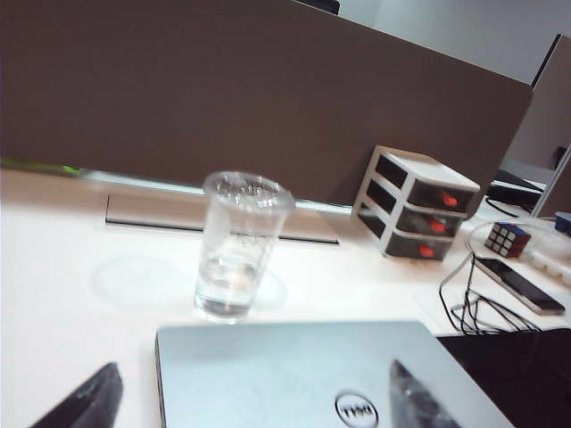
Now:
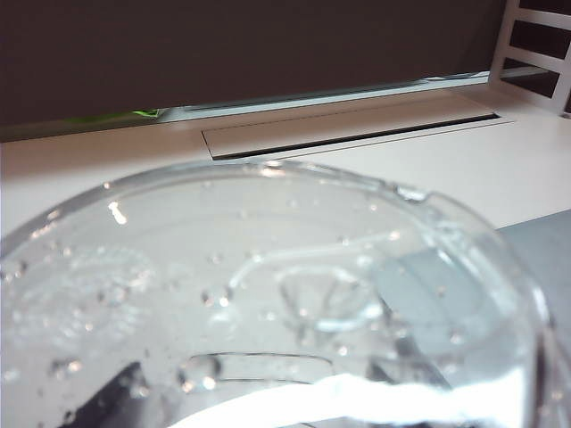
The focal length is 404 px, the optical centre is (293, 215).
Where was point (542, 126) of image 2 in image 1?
[363, 258]
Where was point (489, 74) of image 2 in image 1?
[352, 209]
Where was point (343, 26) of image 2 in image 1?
[244, 148]
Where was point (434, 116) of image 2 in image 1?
[294, 230]
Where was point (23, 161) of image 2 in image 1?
out of view
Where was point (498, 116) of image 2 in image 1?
[338, 243]
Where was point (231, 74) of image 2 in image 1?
[148, 158]
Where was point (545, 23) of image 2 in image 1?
[385, 187]
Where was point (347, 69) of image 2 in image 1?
hidden
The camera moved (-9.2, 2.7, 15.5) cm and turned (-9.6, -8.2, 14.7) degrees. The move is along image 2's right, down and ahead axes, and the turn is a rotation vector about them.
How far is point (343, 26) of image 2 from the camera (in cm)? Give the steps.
In image 1: (244, 148)
Lens distortion: small
Corrected for the turn = (244, 148) rotated by (9.6, 8.2, -14.7) degrees = (276, 85)
Shift in x = 276 - 343 = -67 px
Pixels from centre = 276 - 293 = -17 px
Depth = (focal length · move right - pixels from centre · move ahead) / shift = (404 · (-9.2) - (-17) · 15.5) / (-67) = (-3716.8 - (-263.5)) / (-67) = -3453.3 / (-67) = 51.5 cm
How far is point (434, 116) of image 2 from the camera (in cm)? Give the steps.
In image 1: (294, 230)
Lens distortion: small
Corrected for the turn = (294, 230) rotated by (9.6, 8.2, -14.7) degrees = (347, 154)
Shift in x = 347 - 434 = -87 px
Pixels from centre = 347 - 293 = 54 px
Depth = (focal length · move right - pixels from centre · move ahead) / shift = (404 · (-9.2) - 54 · 15.5) / (-87) = (-3716.8 - 837) / (-87) = -4553.8 / (-87) = 52.3 cm
